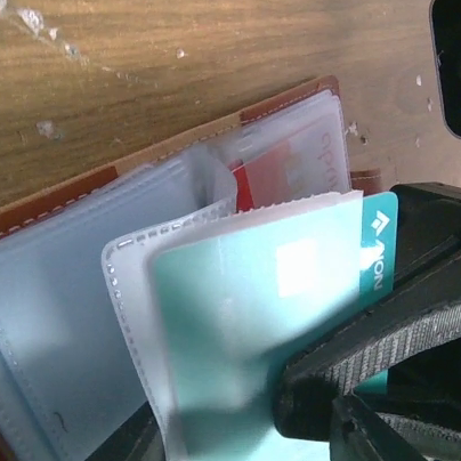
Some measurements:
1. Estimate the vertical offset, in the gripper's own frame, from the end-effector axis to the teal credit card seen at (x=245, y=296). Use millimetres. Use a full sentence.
In the gripper's frame, the teal credit card seen at (x=245, y=296) sits relative to its pointing line, up or down, at 31 millimetres up.
